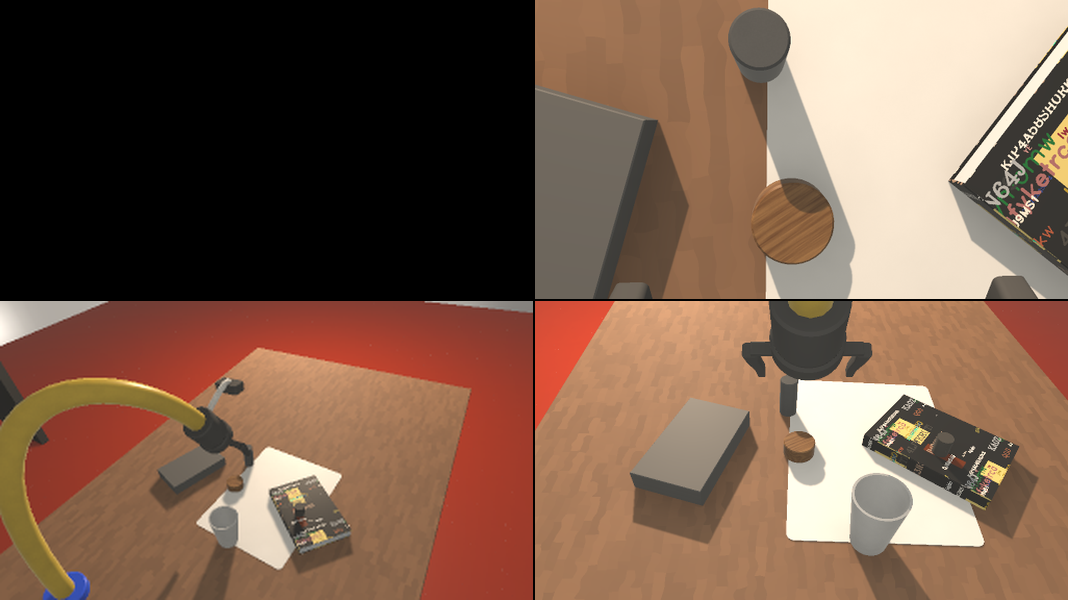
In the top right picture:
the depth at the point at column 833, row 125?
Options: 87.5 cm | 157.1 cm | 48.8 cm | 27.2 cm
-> 27.2 cm
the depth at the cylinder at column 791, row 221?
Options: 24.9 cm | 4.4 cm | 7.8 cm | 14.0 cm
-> 24.9 cm
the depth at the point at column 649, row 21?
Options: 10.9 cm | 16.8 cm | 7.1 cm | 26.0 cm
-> 26.0 cm
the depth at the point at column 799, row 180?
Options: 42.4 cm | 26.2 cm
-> 26.2 cm
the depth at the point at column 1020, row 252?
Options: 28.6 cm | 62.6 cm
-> 28.6 cm
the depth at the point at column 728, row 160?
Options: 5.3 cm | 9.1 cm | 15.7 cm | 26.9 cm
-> 26.9 cm
